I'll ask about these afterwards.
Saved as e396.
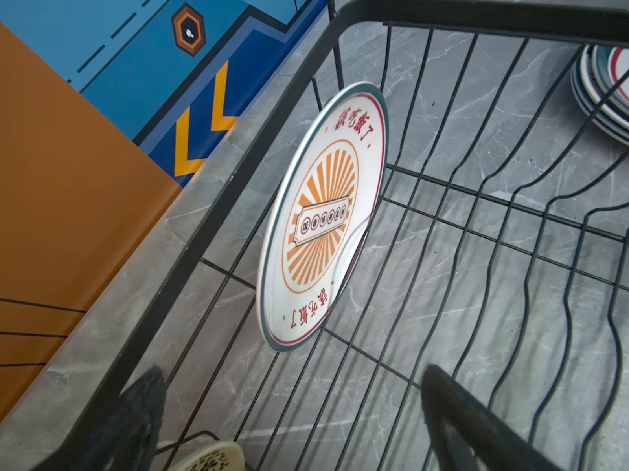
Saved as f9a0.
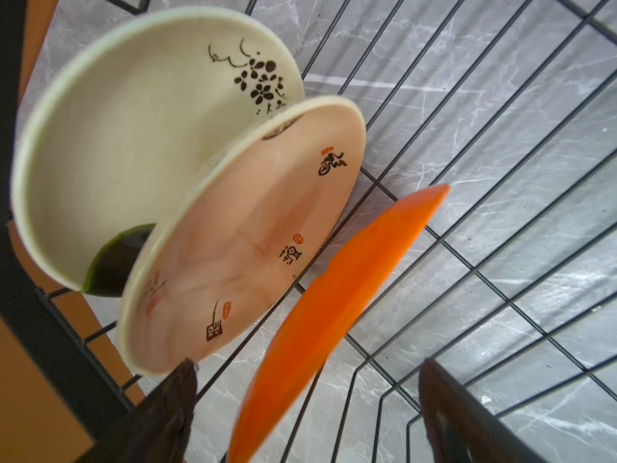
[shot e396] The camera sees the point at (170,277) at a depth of thirteen centimetres.
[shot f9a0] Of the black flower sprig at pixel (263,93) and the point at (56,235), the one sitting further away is the black flower sprig at pixel (263,93).
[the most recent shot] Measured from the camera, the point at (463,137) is seventeen centimetres away.
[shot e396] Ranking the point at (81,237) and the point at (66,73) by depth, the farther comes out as the point at (81,237).
